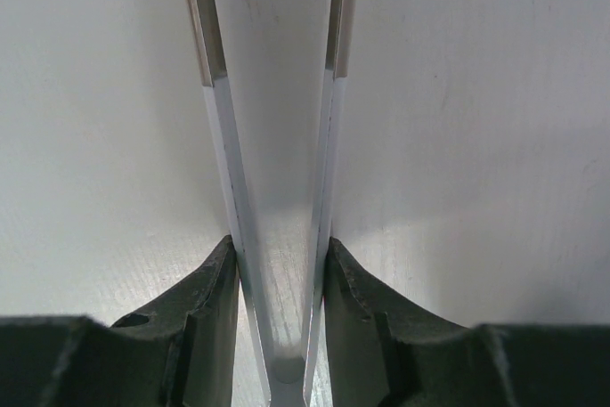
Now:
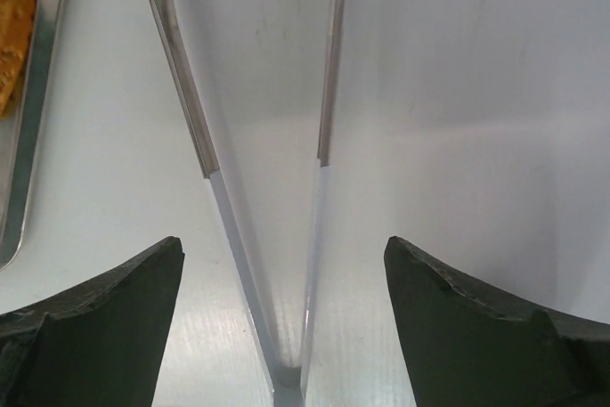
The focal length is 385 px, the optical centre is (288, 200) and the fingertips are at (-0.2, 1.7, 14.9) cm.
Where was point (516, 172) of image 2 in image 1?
[589, 177]
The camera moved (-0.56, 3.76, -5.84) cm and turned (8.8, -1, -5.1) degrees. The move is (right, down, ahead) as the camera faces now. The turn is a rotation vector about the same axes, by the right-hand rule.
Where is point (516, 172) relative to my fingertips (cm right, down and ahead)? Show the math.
Same point in image 1: (589, 177)
Lens distortion: small
Without the rotation = (589, 177) rotated by (-8.8, 1, 5.1) degrees = (601, 264)
Disparity in y = 264 − 172 = 92 px
Pixels from centre = 264 − 200 = 64 px
Depth = (focal length × move down − pixels from centre × move ahead) ÷ disparity = (385 × 3.76 − 64 × (-5.84)) ÷ 92 = (1447.6 − (-373.76)) ÷ 92 = 1821.36 ÷ 92 = 19.8 cm
Right of the camera ≈ 11.9 cm
Down from the camera ≈ -1.5 cm
From the fingertips = (right, down, depth) − fingertips = (11.9, -1.5, 19.8) − (-0.2, 1.7, 14.9) = (12.1, -3.2, 4.9) cm
Is that point where the fingertips would close? no
